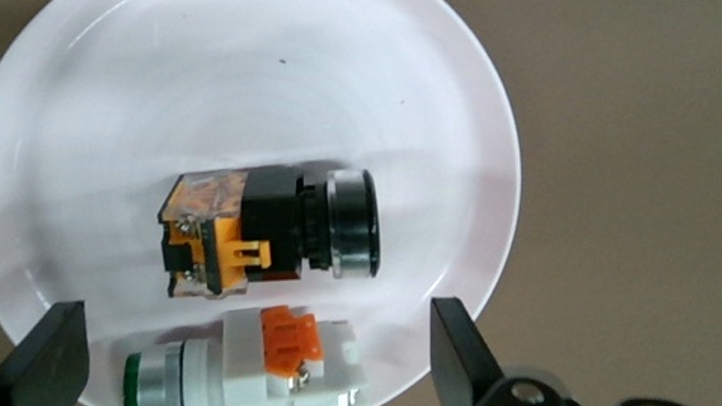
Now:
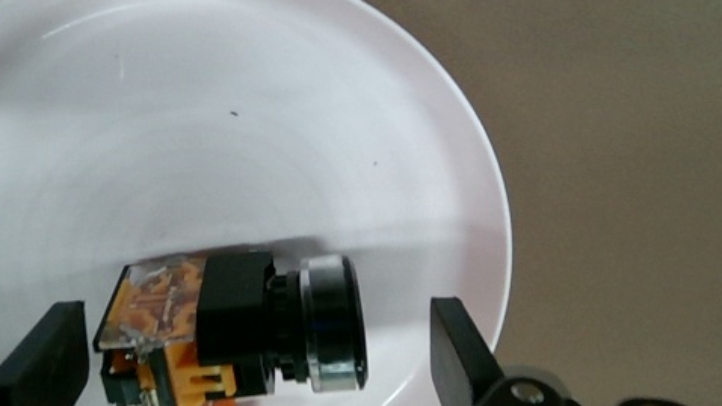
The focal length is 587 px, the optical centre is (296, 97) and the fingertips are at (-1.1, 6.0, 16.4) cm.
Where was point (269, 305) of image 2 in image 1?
[300, 202]
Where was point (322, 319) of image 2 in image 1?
[344, 219]
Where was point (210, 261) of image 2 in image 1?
[252, 173]
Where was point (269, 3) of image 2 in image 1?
out of view
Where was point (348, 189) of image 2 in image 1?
[378, 122]
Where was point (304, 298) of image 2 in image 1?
[330, 201]
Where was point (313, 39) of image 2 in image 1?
out of view
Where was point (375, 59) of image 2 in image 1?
[401, 12]
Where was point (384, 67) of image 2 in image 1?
[409, 19]
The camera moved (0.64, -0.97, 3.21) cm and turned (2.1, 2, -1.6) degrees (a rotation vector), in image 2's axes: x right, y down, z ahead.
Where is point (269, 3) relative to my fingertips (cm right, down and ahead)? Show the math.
Match in image 1: out of view, so can't triangulate
Depth by eye ≈ 16.0 cm
Right of the camera = (x - centre x) * depth / focal length = (269 - 296) * 16.0 / 587 = -0.7 cm
Down from the camera = (y - centre y) * depth / focal length = (3 - 97) * 16.0 / 587 = -2.6 cm
Offset = (right, down, depth) - fingertips = (-0.7, -2.6, 16.0) - (-1.1, 6.0, 16.4) = (0.4, -8.6, -0.4) cm
Between the fingers? no
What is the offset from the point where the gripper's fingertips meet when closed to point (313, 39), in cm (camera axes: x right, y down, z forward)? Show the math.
Match in image 1: out of view, so can't triangulate
Depth by eye ≈ 16.5 cm
Right of the camera = (x - centre x) * depth / focal length = (313 - 296) * 16.5 / 587 = 0.5 cm
Down from the camera = (y - centre y) * depth / focal length = (39 - 97) * 16.5 / 587 = -1.6 cm
Offset = (right, down, depth) - fingertips = (0.5, -1.6, 16.5) - (-1.1, 6.0, 16.4) = (1.6, -7.6, 0.1) cm
Between the fingers? no
